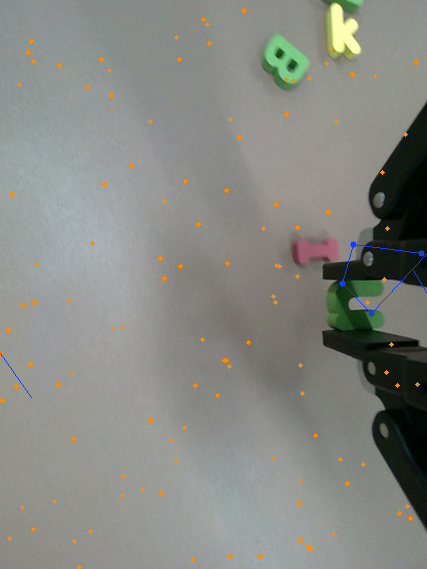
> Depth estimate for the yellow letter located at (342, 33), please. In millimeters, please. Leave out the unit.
245
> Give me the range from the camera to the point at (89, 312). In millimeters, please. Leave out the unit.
219
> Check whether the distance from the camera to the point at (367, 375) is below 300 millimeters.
yep
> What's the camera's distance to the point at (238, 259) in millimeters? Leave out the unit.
240
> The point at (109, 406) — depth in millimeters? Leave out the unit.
223
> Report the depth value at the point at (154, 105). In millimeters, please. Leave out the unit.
226
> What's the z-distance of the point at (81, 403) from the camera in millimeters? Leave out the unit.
219
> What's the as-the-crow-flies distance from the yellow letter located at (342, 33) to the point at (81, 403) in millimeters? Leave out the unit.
313
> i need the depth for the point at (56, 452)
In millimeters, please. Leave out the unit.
216
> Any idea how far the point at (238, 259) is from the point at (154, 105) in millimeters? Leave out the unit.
117
